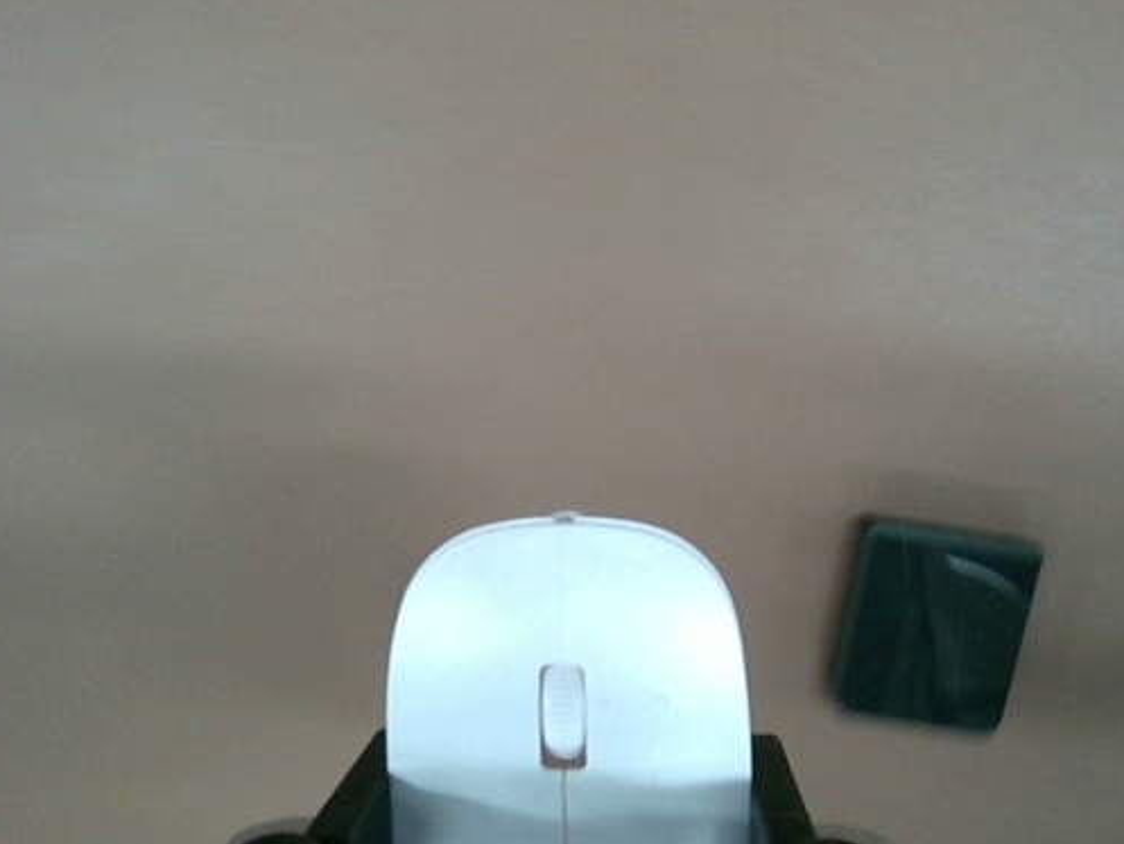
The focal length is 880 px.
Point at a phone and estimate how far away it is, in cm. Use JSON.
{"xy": [939, 621], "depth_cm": 35.6}
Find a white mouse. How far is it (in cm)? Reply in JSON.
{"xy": [568, 713], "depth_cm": 14.3}
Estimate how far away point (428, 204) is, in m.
0.34
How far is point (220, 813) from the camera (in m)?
0.39
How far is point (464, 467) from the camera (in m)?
0.36
